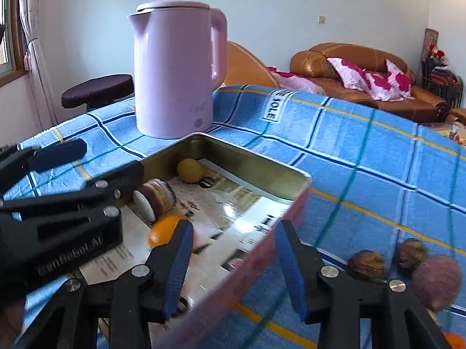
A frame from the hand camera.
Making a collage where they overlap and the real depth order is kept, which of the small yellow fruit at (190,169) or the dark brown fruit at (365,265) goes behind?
the small yellow fruit
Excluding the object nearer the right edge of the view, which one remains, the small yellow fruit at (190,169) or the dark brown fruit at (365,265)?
the small yellow fruit
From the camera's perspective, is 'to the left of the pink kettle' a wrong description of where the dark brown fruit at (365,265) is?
yes
